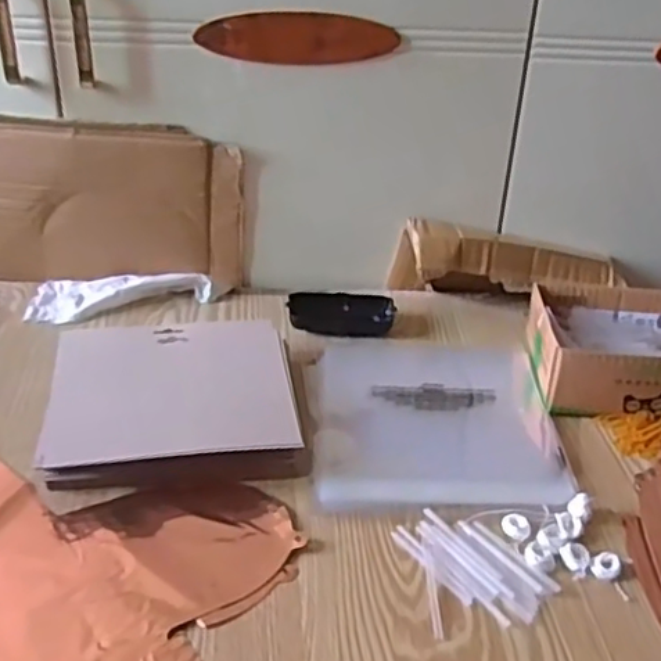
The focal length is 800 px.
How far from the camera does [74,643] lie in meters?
0.523

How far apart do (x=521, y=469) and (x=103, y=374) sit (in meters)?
0.369

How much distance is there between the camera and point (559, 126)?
851mm

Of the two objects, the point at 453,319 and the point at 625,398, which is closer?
the point at 625,398

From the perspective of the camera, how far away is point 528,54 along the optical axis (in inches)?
31.57

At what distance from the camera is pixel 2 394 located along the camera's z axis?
73.9 centimetres

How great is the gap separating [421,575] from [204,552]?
15.7 cm

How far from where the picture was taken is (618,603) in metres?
0.566

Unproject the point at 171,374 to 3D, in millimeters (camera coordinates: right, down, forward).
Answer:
(-139, 38, 706)

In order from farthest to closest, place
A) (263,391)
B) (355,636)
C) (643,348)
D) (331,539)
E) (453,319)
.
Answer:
(453,319), (643,348), (263,391), (331,539), (355,636)

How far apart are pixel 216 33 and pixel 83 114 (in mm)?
154

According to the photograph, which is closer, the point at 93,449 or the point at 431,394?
the point at 93,449

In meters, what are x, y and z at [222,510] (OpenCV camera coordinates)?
(-0.082, 0.138, 0.623)

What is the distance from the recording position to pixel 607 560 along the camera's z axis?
0.587 metres

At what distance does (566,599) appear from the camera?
0.566 metres

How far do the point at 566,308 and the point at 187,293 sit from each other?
0.406 metres

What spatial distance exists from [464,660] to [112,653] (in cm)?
22.4

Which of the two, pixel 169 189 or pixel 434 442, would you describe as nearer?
pixel 434 442

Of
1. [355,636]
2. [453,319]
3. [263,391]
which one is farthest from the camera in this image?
[453,319]

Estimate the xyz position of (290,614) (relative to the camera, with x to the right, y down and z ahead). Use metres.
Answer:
(-0.027, 0.191, 0.549)

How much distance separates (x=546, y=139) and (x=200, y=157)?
1.226 ft

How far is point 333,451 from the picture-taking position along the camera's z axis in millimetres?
679

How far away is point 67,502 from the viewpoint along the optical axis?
0.630 m
